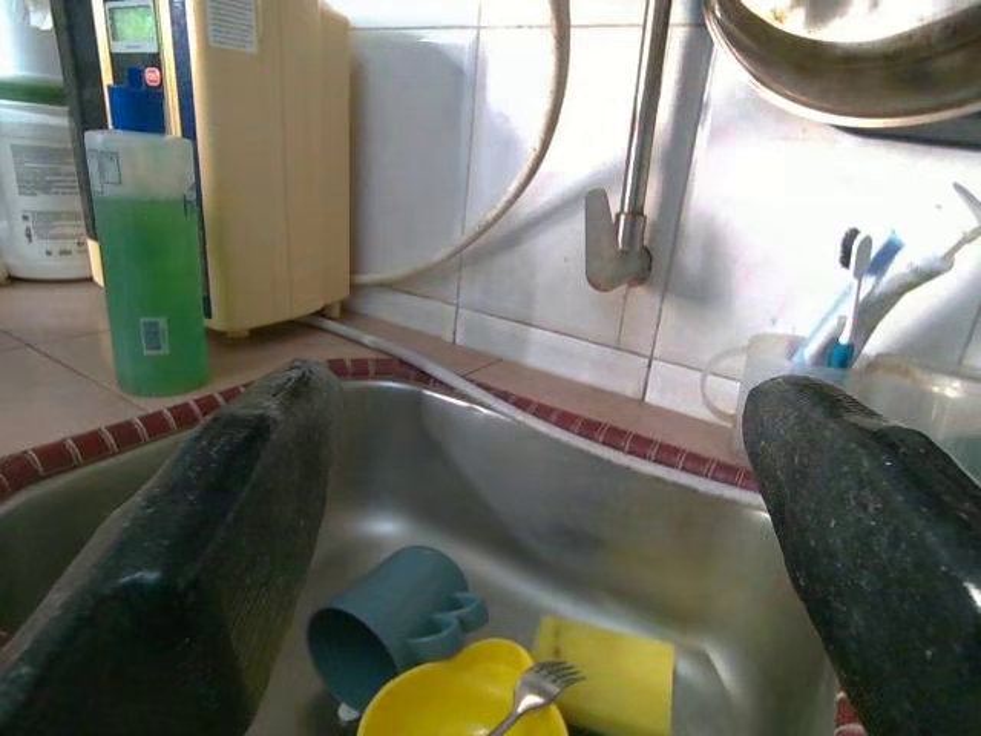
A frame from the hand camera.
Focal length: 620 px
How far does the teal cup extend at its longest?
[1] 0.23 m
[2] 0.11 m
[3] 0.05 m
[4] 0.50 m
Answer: [2]
